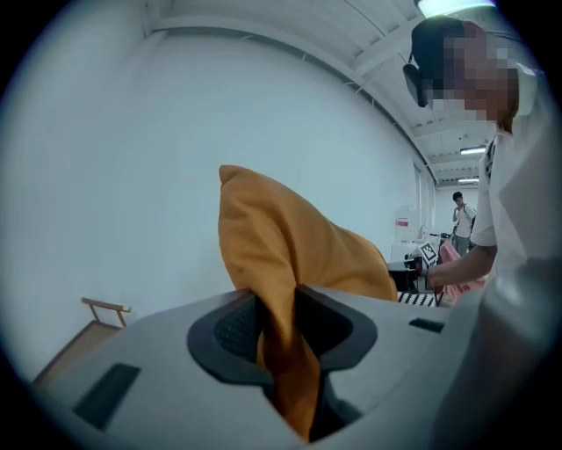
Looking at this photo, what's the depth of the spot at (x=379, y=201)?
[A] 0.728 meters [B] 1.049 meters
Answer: B
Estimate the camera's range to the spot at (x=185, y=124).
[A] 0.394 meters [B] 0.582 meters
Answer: A
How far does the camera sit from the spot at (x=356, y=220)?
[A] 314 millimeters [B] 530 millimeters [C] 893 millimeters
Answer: C
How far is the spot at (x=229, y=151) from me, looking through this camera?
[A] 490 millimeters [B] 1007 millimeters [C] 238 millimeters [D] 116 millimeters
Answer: A
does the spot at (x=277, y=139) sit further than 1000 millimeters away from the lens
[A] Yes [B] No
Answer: B
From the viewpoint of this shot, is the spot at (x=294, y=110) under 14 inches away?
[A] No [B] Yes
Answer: A
